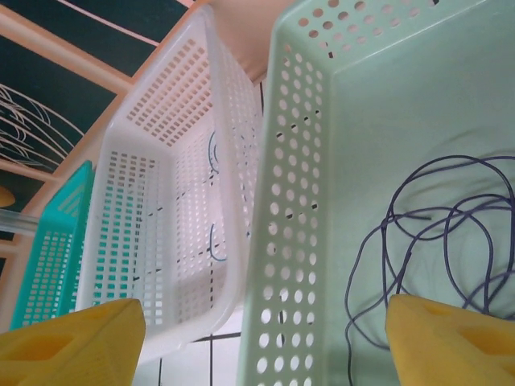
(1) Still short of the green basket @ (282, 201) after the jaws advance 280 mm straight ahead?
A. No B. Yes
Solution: A. No
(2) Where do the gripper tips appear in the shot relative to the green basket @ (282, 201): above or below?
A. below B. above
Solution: A. below
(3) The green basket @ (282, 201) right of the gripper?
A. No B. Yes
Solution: B. Yes
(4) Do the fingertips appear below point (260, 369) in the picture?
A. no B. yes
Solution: A. no
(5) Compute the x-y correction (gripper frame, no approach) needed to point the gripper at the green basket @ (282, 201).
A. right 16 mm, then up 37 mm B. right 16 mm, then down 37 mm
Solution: B. right 16 mm, then down 37 mm
